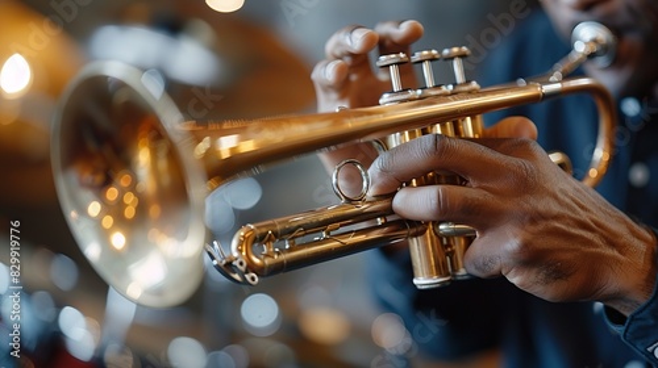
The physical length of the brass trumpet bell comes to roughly 5 in.
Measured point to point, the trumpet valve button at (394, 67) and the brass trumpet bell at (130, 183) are 6 in apart.
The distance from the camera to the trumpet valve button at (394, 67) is 24 in.
